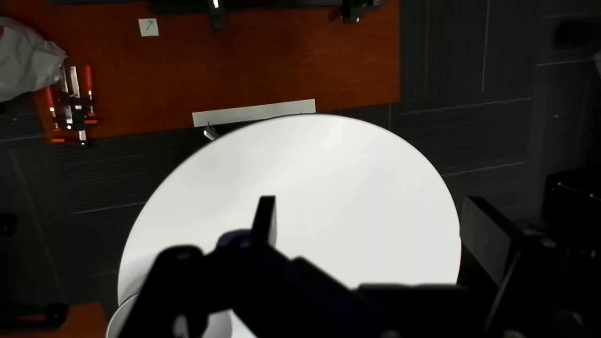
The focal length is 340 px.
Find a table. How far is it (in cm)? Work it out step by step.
Pixel: (338, 165)
Opposite edges: (127, 238), (446, 187)
Size in pixels = sqrt((446 - 127)**2 + (238 - 187)**2) = 323 px
Real size ~ 52.6 cm
Depth = focal length * real size / size in pixels = 340 * 52.6 / 323 = 55.4 cm
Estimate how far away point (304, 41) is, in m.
1.12
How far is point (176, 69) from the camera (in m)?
1.07
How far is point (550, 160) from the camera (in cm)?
149.9
